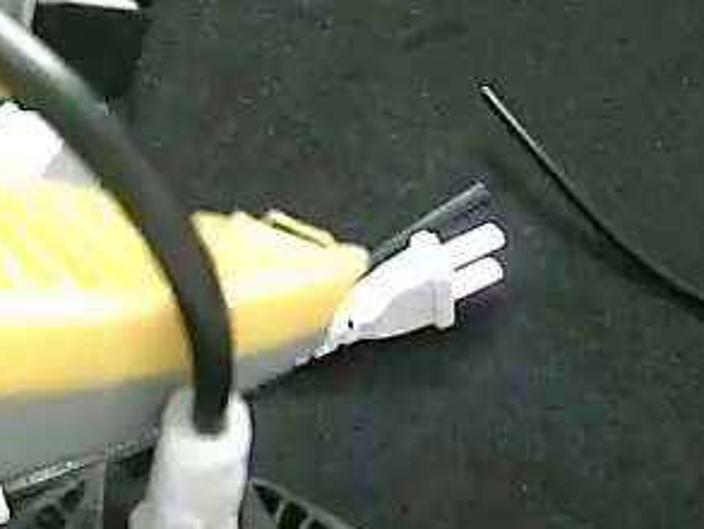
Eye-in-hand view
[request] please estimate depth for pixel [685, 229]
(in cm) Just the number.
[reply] 27.3
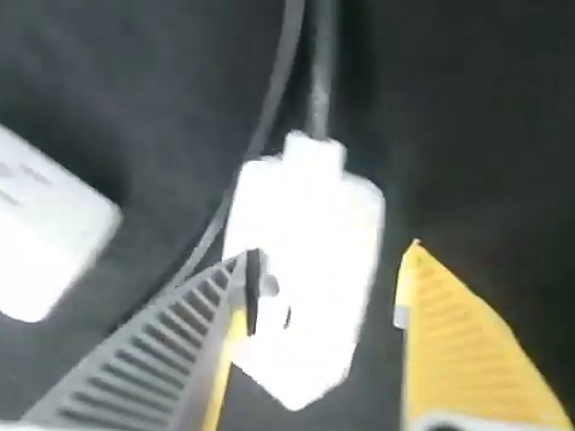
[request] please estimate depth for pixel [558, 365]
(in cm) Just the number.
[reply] 14.2
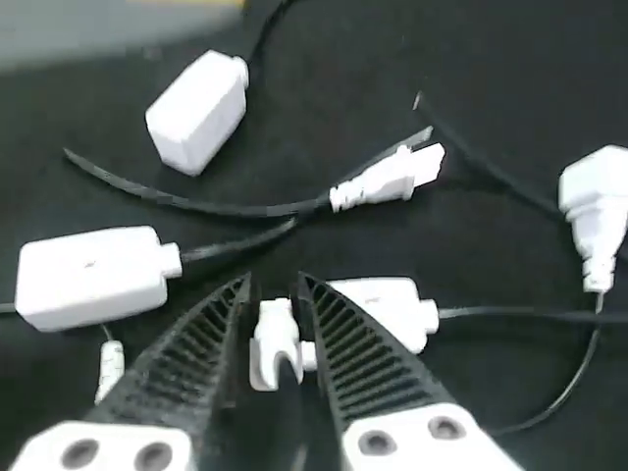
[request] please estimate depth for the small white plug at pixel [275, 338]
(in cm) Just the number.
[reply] 11.8
